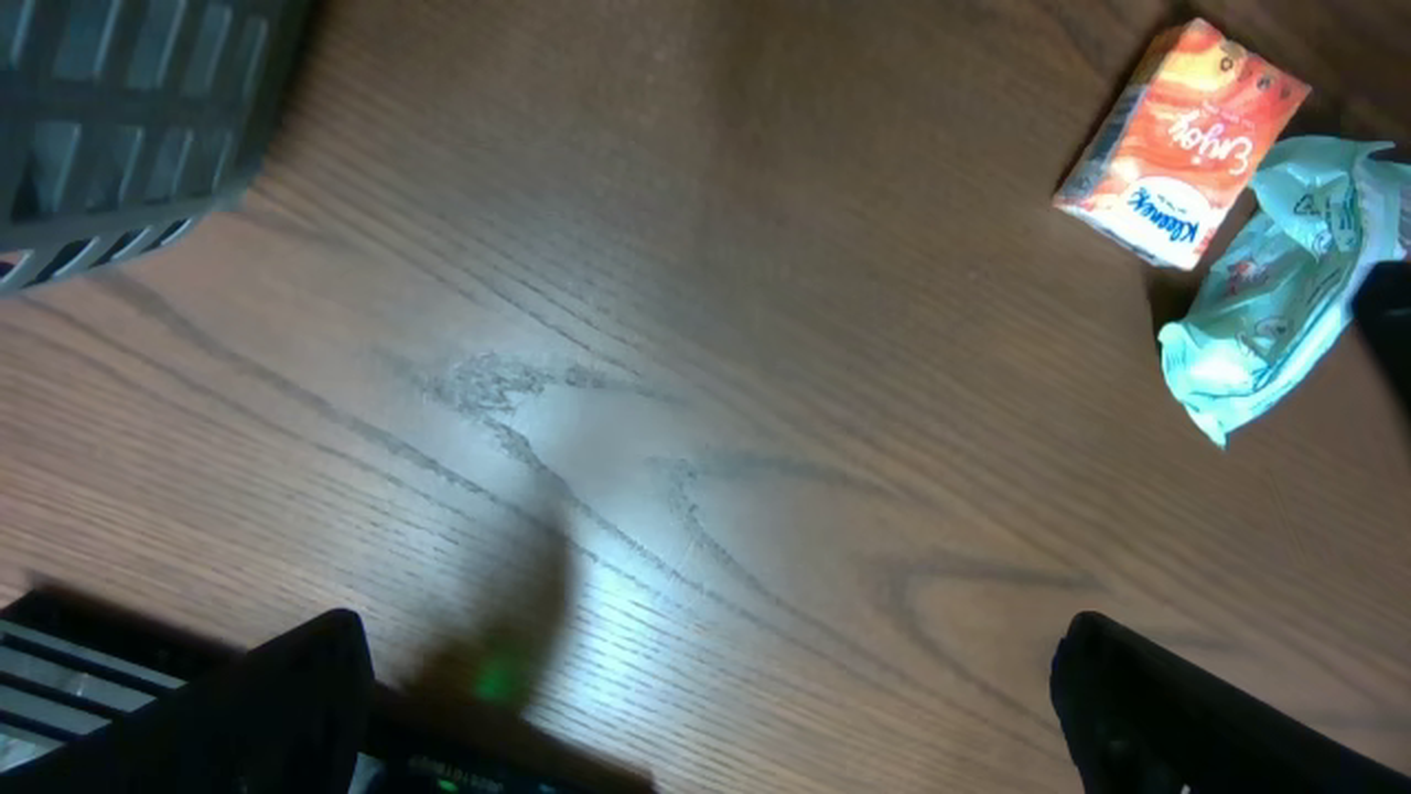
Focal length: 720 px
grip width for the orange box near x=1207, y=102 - 0.054 m.
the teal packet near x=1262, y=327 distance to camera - 0.273 m.
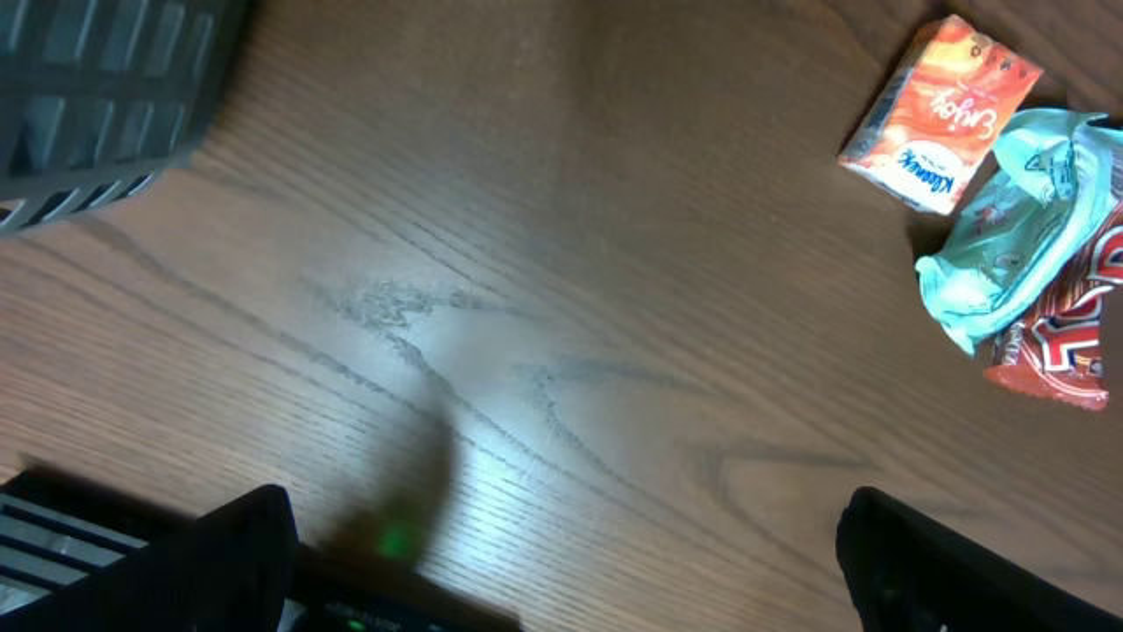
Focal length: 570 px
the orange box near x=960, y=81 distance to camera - 0.252 m.
